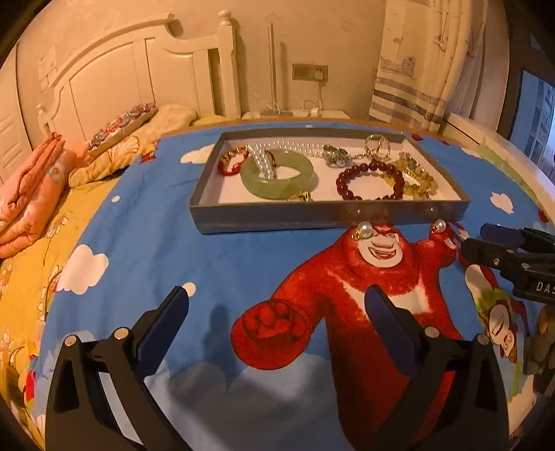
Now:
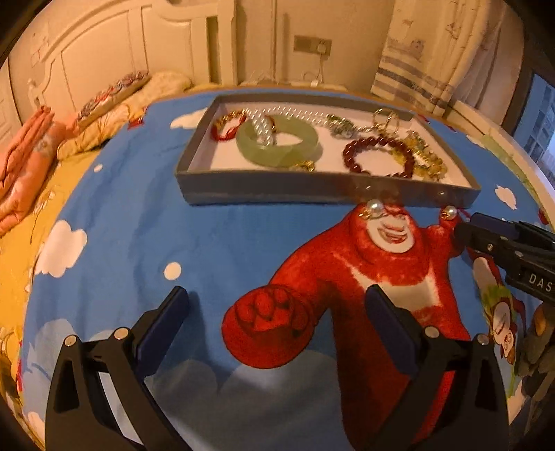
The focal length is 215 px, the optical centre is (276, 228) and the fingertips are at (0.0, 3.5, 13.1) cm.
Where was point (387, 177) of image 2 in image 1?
[377, 200]
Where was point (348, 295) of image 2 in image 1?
[341, 306]
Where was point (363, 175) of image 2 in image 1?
[355, 200]
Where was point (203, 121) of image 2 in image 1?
[210, 157]
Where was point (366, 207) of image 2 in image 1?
[356, 229]
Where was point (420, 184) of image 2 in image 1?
[409, 203]
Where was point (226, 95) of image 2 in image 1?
[230, 132]
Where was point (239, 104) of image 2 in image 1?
[242, 140]
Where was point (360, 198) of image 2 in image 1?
[351, 221]
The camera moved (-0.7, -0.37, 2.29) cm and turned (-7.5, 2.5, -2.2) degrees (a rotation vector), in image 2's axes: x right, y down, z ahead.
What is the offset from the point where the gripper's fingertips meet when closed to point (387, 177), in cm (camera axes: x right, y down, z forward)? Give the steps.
Match in image 1: (377, 200)
Lens distortion: too large to triangulate
Depth: about 13.8 cm
Right of the camera: about 8.0 cm
Down from the camera: about -3.7 cm
From the fingertips = (right, down, depth) - fingertips = (8.0, -3.7, 13.8) - (0.0, 3.5, 13.1) = (8.0, -7.2, 0.7) cm
Between the fingers? no
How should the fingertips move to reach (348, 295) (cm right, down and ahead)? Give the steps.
Match in image 1: (341, 306)
Lens distortion: small
Without the rotation = (341, 306) rotated by (7.5, -2.5, 2.2) degrees = (326, 277)
Parallax in x = 326 - 348 = -22 px
Pixels from centre = 326 - 276 = 50 px
Depth = (focal length * move right - pixels from centre * move ahead) / parallax = (215 * (-0.7) - 50 * 2.29) / (-22) = (-150.5 - 114.5) / (-22) = -265 / (-22) = 12.0 cm
Right of the camera: about 4.3 cm
Down from the camera: about 4.0 cm
From the fingertips = (right, down, depth) - fingertips = (4.3, 4.0, 12.0) - (0.0, 3.5, 13.1) = (4.3, 0.5, -1.1) cm
Between the fingers? maybe
